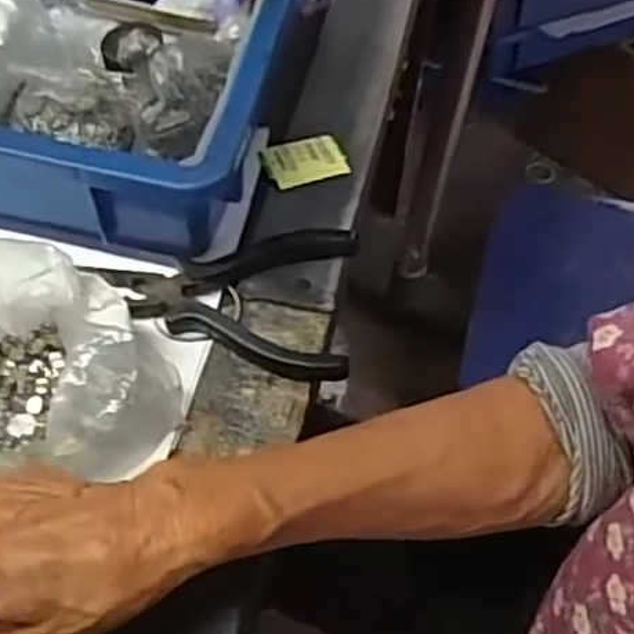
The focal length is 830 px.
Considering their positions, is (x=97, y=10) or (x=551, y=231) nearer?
(x=97, y=10)

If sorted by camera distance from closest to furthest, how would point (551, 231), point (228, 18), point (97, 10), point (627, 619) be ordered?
1. point (627, 619)
2. point (228, 18)
3. point (97, 10)
4. point (551, 231)

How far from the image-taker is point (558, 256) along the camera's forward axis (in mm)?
1345

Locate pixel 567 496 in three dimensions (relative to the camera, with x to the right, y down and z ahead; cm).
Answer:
(10.2, 7.6, 35.6)

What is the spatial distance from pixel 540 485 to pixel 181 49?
28.2 centimetres

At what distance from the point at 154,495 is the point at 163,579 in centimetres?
3.2

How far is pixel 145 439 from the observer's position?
0.373m

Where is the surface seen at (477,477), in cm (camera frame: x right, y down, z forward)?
(6.3, 6.6, 33.9)

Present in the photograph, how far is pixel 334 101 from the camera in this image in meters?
0.555

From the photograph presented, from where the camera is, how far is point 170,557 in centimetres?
28.3

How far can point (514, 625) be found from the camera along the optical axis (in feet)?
1.439

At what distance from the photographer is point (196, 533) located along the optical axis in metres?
0.288

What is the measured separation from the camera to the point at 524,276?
1333 millimetres

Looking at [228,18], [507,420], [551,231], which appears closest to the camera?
[507,420]

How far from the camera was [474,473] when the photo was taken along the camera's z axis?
33.8 centimetres

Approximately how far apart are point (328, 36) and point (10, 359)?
1.015ft

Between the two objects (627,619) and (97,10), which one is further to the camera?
(97,10)

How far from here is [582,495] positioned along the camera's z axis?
34.9 cm

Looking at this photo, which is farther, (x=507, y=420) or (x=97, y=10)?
(x=97, y=10)

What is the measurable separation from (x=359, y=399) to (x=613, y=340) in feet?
3.040

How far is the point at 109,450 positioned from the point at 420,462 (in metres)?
0.138

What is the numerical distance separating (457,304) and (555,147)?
1.525ft

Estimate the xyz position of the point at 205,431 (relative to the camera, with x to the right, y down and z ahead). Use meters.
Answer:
(-0.054, 0.055, 0.389)
